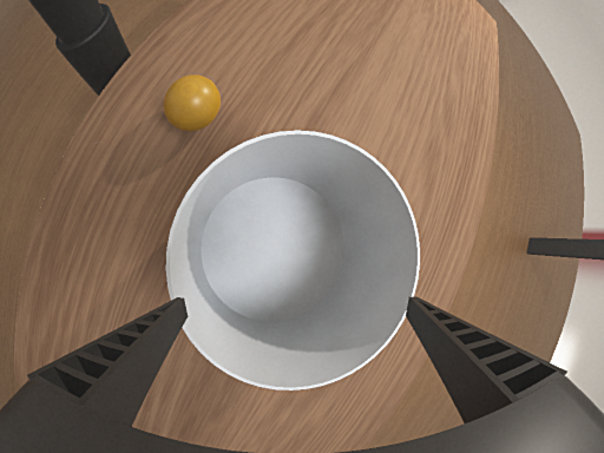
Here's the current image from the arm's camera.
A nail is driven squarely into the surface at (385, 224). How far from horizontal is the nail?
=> 2 degrees
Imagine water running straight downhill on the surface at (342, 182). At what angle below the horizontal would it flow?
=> 88 degrees
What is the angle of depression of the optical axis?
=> 74 degrees
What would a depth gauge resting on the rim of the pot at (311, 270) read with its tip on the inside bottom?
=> 12 centimeters
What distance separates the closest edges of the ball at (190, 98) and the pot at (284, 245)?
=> 6 centimeters
